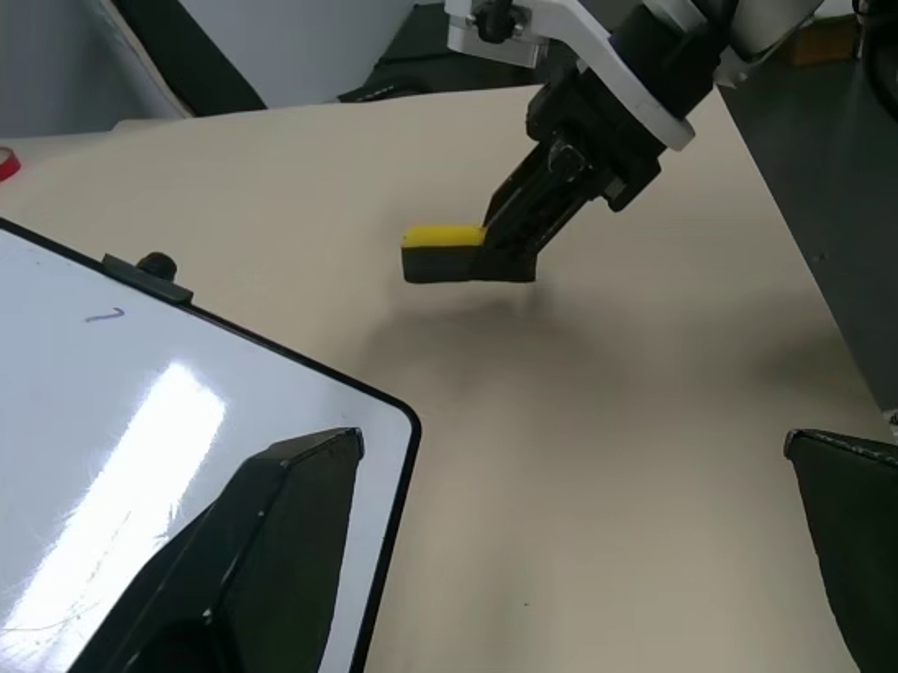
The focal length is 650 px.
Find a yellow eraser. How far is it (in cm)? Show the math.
Position in the image: (428, 236)
Edges: (403, 236), (483, 234)
Size in the image = sqrt((483 - 403)^2 + (236 - 234)^2) = 80 px
Real size ≈ 3.9 cm
Distance = focal length * real size / size in the image = 650 * 3.9 / 80 = 31.7 cm
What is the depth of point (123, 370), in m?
0.224
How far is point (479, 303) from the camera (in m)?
0.350
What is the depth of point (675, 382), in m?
0.295
